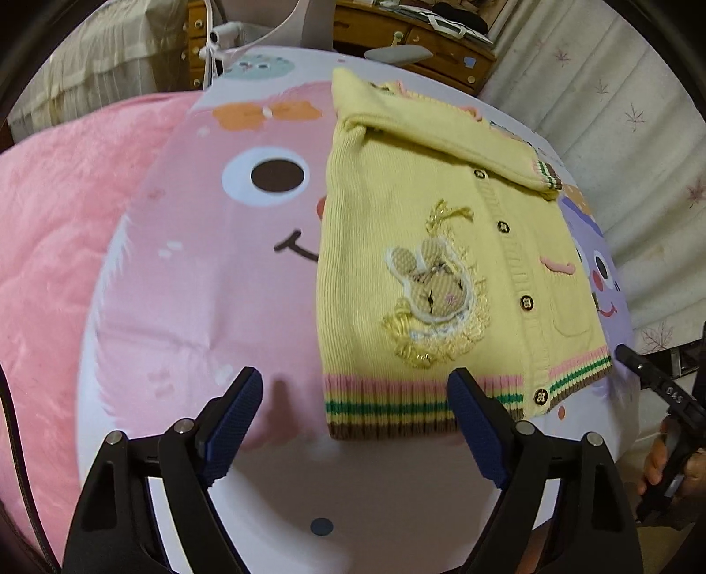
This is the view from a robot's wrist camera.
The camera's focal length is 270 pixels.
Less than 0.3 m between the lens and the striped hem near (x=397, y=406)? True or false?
True.
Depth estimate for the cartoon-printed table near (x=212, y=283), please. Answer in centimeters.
14.6 cm.
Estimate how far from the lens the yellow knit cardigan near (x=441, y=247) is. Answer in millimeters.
185 mm.
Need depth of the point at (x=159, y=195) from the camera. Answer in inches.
6.2 in.
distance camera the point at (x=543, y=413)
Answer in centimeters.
16.7 cm.
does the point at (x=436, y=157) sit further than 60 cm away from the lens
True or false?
False.
